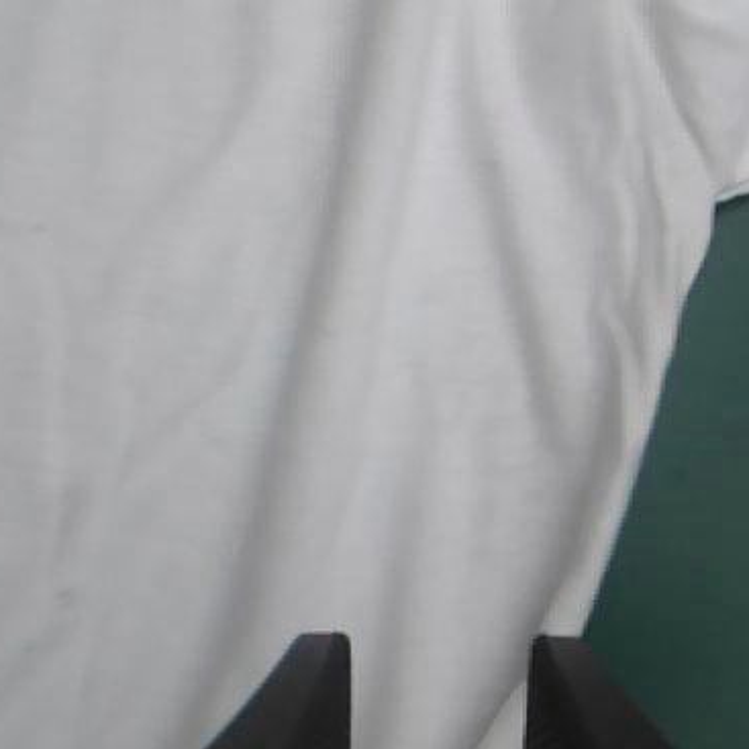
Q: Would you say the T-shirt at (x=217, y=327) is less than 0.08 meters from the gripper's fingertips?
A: No
